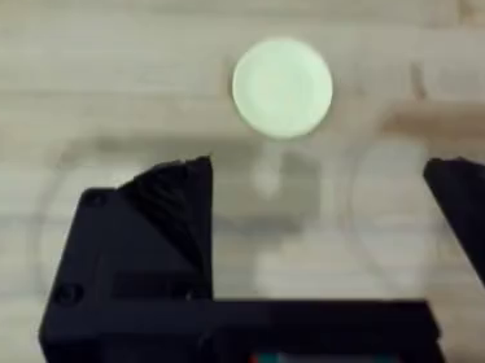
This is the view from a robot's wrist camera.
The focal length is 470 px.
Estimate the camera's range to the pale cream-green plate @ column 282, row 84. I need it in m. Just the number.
0.542
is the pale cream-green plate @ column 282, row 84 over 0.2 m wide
No.
